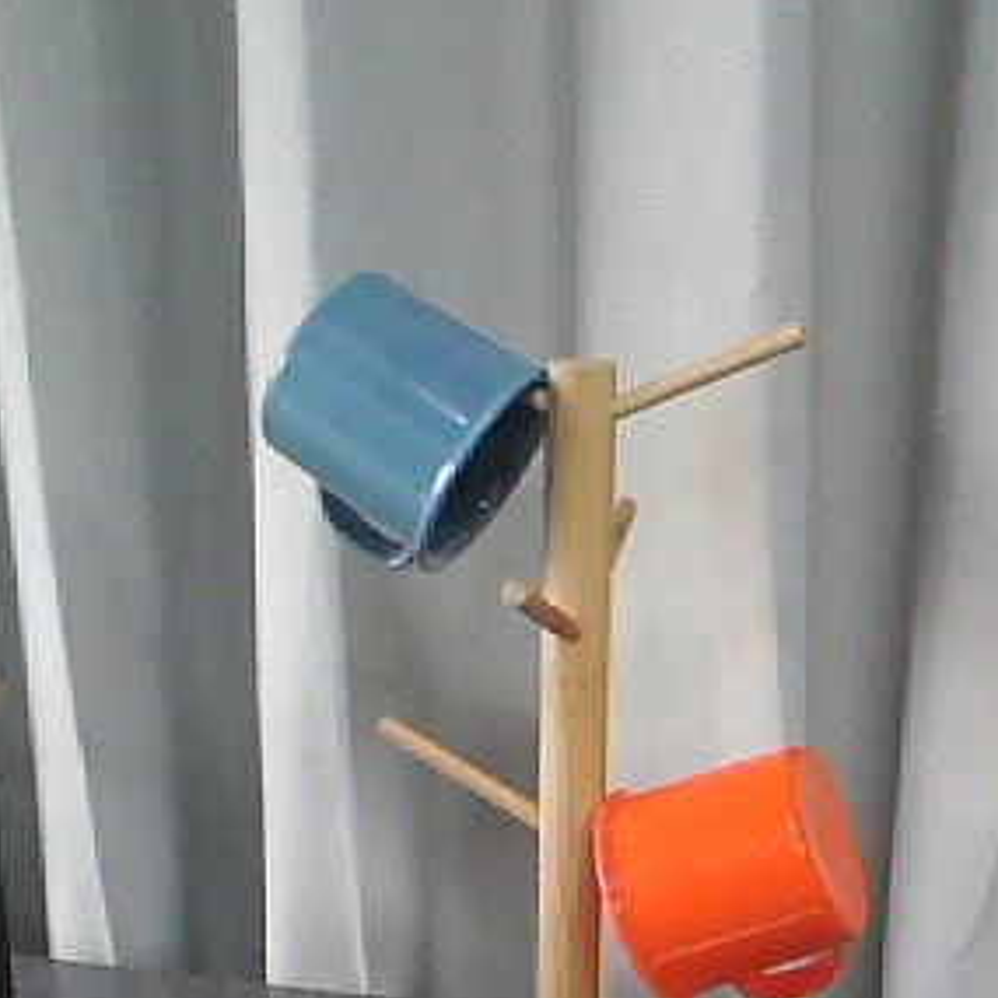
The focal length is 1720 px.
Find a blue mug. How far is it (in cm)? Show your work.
Position in the image: (400, 407)
Edges: (283, 358), (509, 493)
Size in pixels = √((509 - 283)² + (493 - 358)²) = 263 px
Physical size ≈ 8.3 cm
Depth = focal length × physical size / size in pixels = 1720 × 8.3 / 263 = 54.3 cm
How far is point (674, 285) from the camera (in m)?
0.644
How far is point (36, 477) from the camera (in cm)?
69.6
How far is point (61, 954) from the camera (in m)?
0.782
